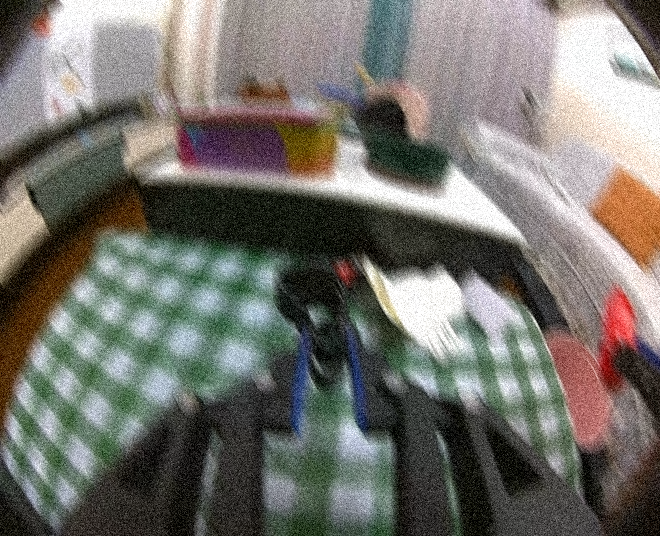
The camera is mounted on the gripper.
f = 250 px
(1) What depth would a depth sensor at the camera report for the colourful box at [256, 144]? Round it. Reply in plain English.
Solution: Roughly 29 cm.
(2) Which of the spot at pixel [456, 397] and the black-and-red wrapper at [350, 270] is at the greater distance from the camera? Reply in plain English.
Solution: My answer is the black-and-red wrapper at [350, 270].
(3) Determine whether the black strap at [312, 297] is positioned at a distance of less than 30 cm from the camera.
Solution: yes
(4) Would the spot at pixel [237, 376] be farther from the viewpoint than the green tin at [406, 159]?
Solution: no
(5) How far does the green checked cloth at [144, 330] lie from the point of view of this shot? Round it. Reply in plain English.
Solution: About 21 cm from the camera.
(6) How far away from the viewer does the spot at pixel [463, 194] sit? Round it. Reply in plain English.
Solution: Its depth is about 38 cm.
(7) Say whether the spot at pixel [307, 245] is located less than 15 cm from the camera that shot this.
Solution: no
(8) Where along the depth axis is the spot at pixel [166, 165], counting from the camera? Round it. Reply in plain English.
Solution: It's 32 cm away.
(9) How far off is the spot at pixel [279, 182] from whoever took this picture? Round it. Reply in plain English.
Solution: It's about 29 cm away.
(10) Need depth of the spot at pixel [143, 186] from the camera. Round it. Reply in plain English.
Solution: Roughly 29 cm from the viewpoint.
